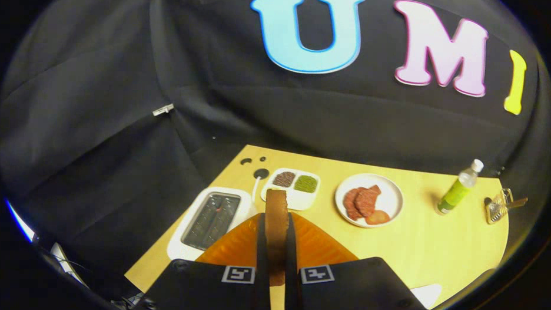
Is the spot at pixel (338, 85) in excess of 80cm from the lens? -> No.
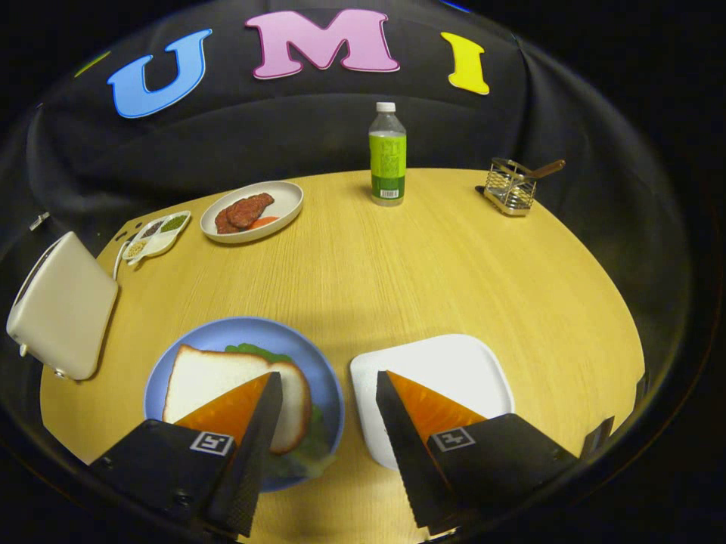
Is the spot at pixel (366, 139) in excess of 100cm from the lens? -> No.
